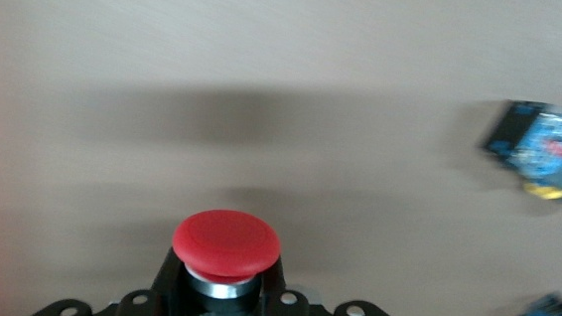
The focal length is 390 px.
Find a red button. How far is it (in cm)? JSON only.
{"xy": [225, 245], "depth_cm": 12.4}
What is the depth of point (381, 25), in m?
0.200
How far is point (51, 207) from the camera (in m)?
0.208
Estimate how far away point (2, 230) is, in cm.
20.8
